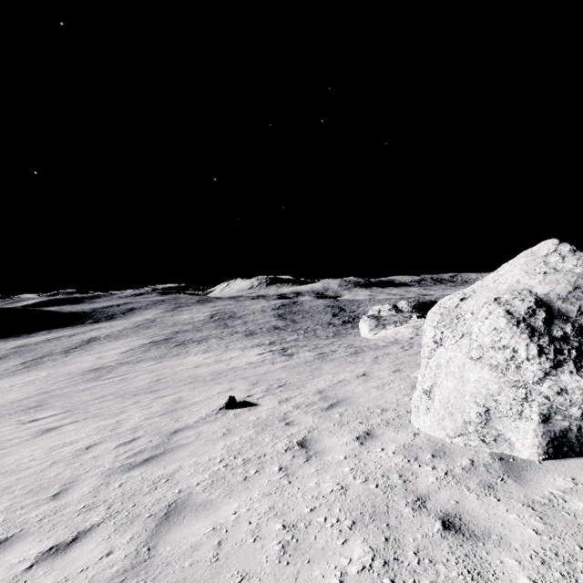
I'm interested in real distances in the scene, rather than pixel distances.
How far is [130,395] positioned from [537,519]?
1625cm

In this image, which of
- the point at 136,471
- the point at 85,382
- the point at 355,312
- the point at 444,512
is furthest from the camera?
the point at 355,312

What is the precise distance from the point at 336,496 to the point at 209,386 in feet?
38.0

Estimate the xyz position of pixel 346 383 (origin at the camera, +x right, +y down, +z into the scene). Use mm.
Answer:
(1783, 2991, 9430)

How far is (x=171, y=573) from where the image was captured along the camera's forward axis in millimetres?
2570

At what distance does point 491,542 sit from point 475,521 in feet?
0.81

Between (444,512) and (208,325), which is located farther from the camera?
(208,325)

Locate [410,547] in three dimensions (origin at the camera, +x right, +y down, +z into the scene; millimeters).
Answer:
(949, 2048, 2328)

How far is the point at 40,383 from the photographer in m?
32.0

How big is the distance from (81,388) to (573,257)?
26719 millimetres

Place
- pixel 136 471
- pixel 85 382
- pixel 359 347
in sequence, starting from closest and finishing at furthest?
1. pixel 136 471
2. pixel 359 347
3. pixel 85 382

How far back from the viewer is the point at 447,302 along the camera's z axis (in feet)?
16.8

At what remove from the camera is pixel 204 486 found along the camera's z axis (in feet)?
13.5

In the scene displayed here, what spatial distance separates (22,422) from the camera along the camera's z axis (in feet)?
39.9

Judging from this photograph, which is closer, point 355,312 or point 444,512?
point 444,512

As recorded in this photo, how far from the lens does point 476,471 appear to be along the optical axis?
320 centimetres

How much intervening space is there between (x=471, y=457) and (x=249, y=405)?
6409mm

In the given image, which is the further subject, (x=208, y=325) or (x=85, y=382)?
(x=208, y=325)

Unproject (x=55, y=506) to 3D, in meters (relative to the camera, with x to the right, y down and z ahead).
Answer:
(-3.58, 3.25, 4.41)

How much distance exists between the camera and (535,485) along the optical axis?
2.79 meters

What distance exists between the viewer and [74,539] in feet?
11.2

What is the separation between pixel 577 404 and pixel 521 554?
1.95m

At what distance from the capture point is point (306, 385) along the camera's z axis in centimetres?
1030
